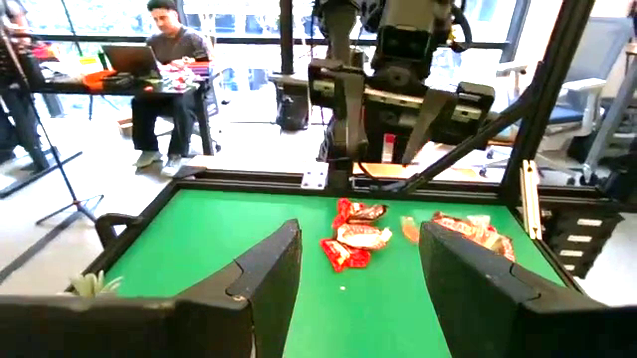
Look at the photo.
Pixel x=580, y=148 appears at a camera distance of 253.2 cm.
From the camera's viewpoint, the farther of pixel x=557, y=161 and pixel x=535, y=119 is pixel x=557, y=161.
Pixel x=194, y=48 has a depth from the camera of 219.1 cm.
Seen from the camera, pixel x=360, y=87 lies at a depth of 31.2 cm.
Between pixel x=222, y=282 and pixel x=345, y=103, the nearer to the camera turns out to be pixel x=222, y=282.
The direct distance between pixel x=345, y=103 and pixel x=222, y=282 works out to 27.6 cm.
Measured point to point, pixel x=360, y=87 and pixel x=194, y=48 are 224.2 cm apart.
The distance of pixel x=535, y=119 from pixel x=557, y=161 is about 248.2 cm.
